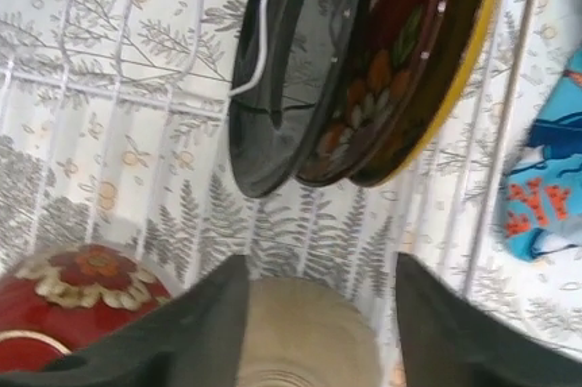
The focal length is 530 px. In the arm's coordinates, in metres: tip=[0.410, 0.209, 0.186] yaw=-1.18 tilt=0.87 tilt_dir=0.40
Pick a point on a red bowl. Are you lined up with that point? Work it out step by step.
Red bowl: pixel (65, 298)
Spot straight below the gripper: (328, 228)
Error right in the picture ≈ -0.122 m
Error up in the picture ≈ -0.030 m
Picture right, in the arm's axes = (cos(yaw), sin(yaw)) = (cos(-1.18), sin(-1.18)) = (0.381, -0.925)
Picture up, in the arm's axes = (-sin(yaw), cos(yaw)) = (0.925, 0.381)
Move = error right × picture right + error up × picture up = -0.122 × (0.381, -0.925) + (-0.030) × (0.925, 0.381) = (-0.074, 0.101) m
Target = tip + move = (0.410, 0.209) + (-0.074, 0.101) = (0.336, 0.310) m
Length of the move = √((-0.074)² + 0.101²) = 0.125 m
Lined up (within 0.02 m)? 0.125 ≥ 0.02, so no
